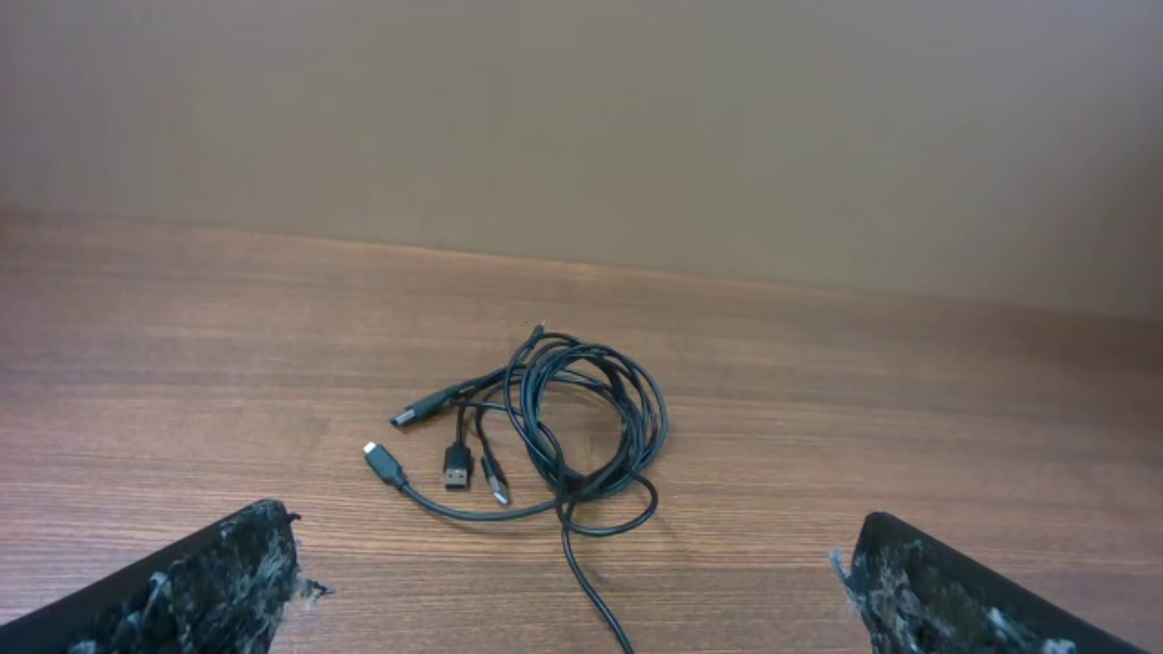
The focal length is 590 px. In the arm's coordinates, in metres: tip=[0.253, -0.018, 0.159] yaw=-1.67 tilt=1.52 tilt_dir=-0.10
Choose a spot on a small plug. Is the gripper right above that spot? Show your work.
Small plug: at (458, 455)
Where the gripper would land: below the picture
Gap right in the picture: about -0.050 m
Gap up in the picture: about 0.197 m
Picture right, in the arm's axes = (cos(yaw), sin(yaw)) = (cos(-1.67), sin(-1.67)) = (-0.099, -0.995)
Picture up, in the arm's axes = (-sin(yaw), cos(yaw)) = (0.995, -0.099)
Move = gap right * picture right + gap up * picture up = -0.050 * (-0.099, -0.995) + 0.197 * (0.995, -0.099) = (0.201, 0.030) m
New position = tip + move = (0.253, -0.018) + (0.201, 0.030) = (0.454, 0.012) m
Length of the move = sqrt(0.201^2 + 0.030^2) = 0.203 m
Lined up (within 0.02 m)? 0.203 >= 0.02, so no
